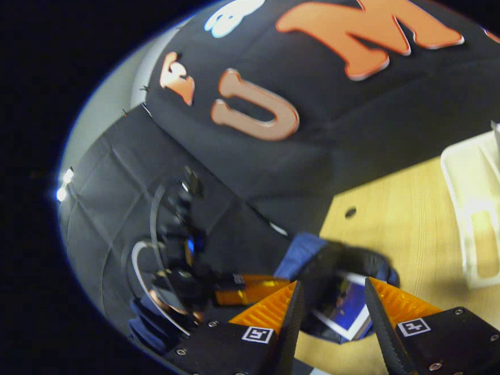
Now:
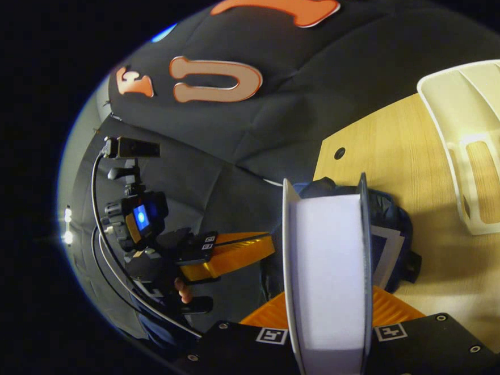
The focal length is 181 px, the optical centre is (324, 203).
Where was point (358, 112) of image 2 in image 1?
[375, 175]
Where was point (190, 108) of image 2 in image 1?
[220, 131]
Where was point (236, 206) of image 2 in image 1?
[235, 242]
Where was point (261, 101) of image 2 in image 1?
[289, 146]
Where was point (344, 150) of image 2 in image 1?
[355, 210]
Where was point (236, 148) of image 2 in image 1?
[251, 186]
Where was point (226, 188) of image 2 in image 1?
[230, 223]
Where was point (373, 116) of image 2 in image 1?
[387, 181]
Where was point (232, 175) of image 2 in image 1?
[239, 211]
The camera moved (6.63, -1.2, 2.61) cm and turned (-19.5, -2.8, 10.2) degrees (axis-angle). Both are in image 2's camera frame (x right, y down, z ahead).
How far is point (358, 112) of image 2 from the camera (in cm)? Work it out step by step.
Same point in image 1: (375, 175)
Lens distortion: too large to triangulate
Estimated depth ~ 57.1 cm
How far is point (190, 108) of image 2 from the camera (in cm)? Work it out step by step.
Same point in image 1: (220, 131)
Lens distortion: too large to triangulate
Estimated depth ~ 45.9 cm
